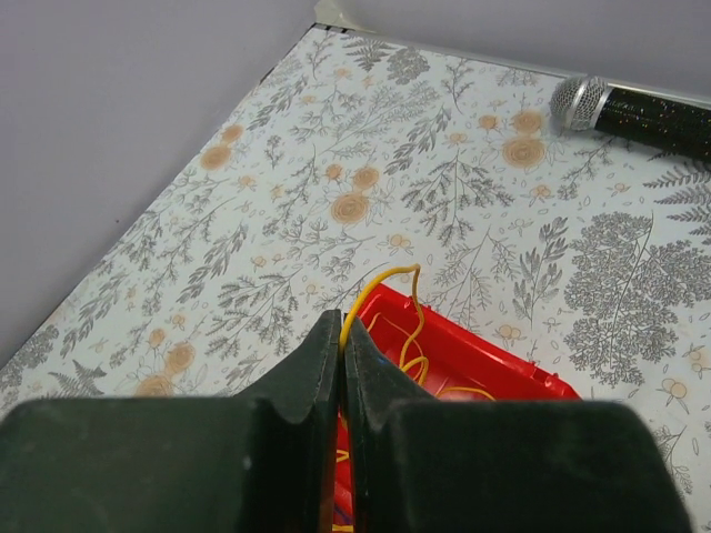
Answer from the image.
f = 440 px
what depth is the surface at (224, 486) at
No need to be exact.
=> Somewhere near 4 centimetres.
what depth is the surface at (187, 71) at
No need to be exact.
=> Somewhere near 51 centimetres.
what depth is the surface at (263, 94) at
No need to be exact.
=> Somewhere near 57 centimetres.
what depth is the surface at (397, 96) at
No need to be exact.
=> Somewhere near 51 centimetres.
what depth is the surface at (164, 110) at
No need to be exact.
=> Somewhere near 50 centimetres.
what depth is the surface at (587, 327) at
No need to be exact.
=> Somewhere near 34 centimetres.
